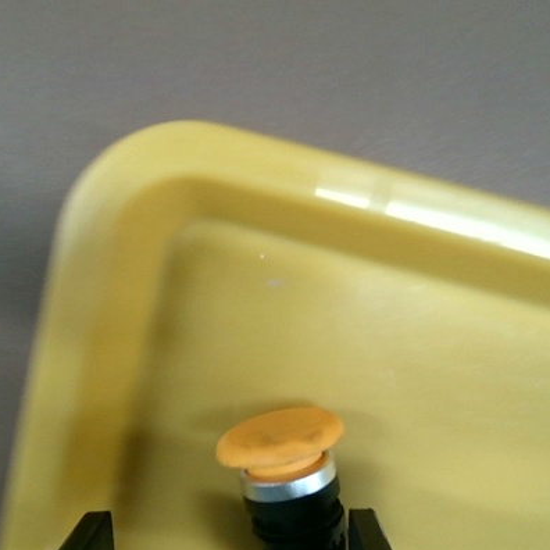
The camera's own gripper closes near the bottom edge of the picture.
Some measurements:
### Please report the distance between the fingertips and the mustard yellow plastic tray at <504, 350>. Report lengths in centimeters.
roughly 10.4 centimeters

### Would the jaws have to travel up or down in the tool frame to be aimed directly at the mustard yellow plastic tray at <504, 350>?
up

